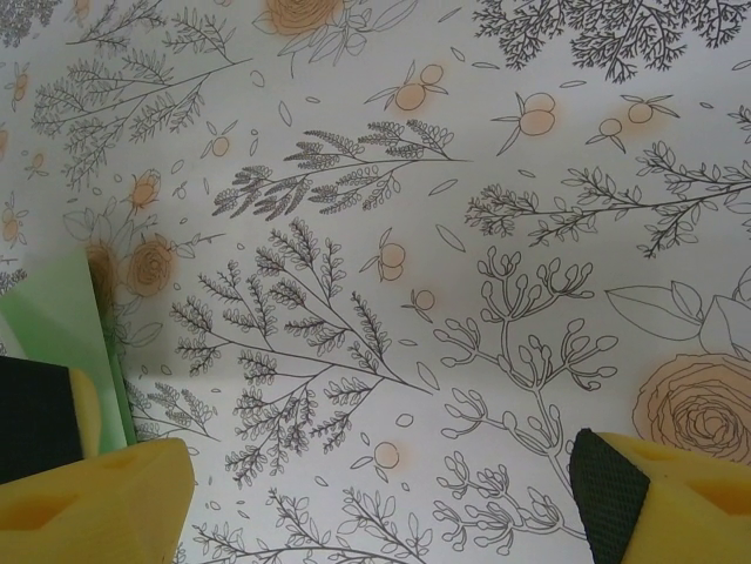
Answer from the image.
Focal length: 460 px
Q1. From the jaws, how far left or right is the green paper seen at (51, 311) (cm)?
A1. 16.2 cm to the left.

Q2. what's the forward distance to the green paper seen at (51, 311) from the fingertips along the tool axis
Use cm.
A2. 12.8 cm.

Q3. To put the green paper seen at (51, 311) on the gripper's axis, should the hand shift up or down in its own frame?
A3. Down.

